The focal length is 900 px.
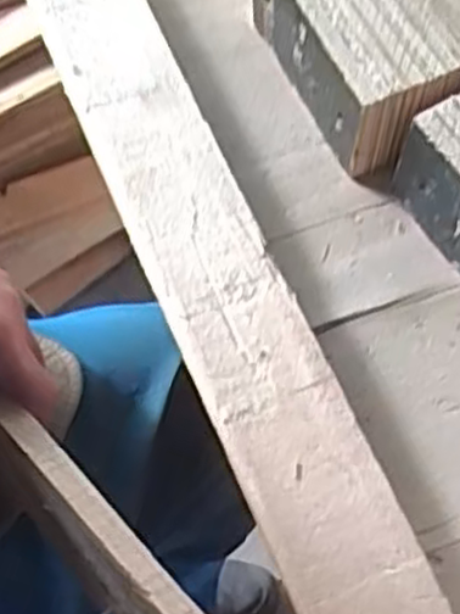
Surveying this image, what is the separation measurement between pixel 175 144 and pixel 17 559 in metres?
0.230

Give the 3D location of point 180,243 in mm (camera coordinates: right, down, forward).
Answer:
(-24, -31, 457)

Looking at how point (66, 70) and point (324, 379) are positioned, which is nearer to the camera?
point (324, 379)

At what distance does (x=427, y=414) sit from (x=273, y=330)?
0.086 meters

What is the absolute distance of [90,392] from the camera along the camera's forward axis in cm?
56.0

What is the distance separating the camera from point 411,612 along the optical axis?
373 millimetres

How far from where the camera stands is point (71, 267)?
1.131m

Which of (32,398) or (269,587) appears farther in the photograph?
(269,587)

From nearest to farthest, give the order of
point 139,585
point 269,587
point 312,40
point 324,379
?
point 139,585
point 324,379
point 312,40
point 269,587

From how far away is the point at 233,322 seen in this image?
1.435 ft

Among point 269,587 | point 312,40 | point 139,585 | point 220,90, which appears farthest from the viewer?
point 269,587

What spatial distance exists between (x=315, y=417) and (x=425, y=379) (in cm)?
6.6

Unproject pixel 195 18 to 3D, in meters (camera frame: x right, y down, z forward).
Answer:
(-0.019, -0.165, 0.550)

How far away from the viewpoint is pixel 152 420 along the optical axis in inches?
22.06

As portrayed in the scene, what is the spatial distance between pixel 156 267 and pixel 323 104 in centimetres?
12.8

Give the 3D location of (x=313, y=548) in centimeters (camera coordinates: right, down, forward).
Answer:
(3.6, 10.6, 38.6)

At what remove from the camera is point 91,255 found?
1120mm

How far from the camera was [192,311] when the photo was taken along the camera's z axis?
1.444 ft

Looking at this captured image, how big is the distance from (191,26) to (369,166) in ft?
0.457

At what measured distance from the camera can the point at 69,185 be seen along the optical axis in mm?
1102

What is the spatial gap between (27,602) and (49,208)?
70.5 cm

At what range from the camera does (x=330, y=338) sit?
0.455 m

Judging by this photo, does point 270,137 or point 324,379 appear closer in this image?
point 324,379
